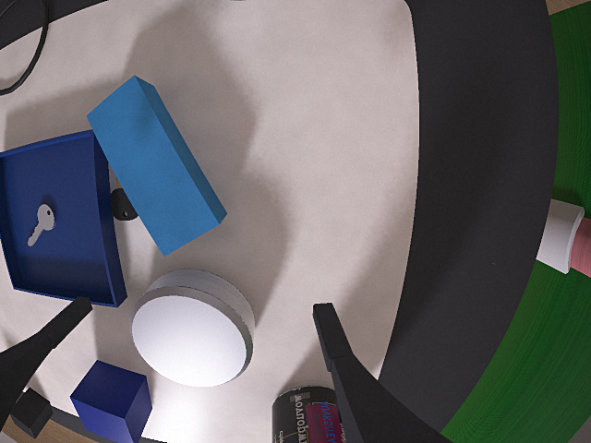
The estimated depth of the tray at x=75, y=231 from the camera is 16cm.
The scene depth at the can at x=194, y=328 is 15cm.
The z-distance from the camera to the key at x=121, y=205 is 16cm.
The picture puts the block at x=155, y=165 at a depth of 13cm.
